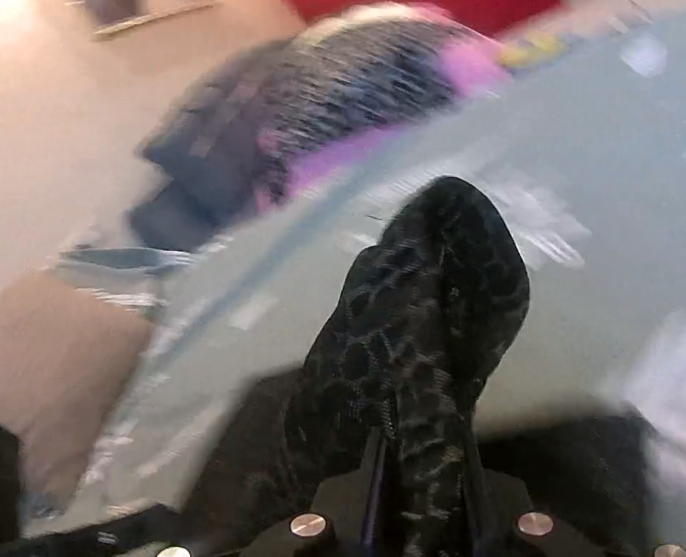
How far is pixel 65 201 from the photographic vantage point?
127.7cm

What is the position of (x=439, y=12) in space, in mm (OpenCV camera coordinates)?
(441, -1420, 1998)

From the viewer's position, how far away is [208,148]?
1.498m

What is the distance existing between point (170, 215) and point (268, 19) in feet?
7.148

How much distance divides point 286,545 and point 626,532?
0.450 ft

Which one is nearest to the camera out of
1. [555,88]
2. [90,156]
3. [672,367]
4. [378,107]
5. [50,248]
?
[672,367]

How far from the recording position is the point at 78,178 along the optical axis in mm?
1343

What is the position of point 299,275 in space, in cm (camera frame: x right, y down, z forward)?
(-6.0, -0.5, 61.3)

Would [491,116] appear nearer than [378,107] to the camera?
Yes

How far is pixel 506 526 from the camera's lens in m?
0.073

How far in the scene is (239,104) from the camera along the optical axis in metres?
1.755

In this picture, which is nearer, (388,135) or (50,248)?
(388,135)

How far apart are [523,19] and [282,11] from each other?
1.819 metres

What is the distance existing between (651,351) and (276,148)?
4.823ft

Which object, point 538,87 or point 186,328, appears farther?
point 186,328

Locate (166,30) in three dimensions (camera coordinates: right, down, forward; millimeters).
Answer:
(-975, -1316, 1950)

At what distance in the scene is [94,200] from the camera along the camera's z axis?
53.83 inches

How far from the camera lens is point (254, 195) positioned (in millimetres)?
1629

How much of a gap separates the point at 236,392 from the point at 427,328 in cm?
38.3

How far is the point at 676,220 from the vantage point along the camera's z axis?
0.233m

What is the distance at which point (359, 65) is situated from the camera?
1.036m

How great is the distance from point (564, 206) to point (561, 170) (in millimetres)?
67

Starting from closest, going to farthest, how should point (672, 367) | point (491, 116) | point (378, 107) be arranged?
point (672, 367) < point (491, 116) < point (378, 107)
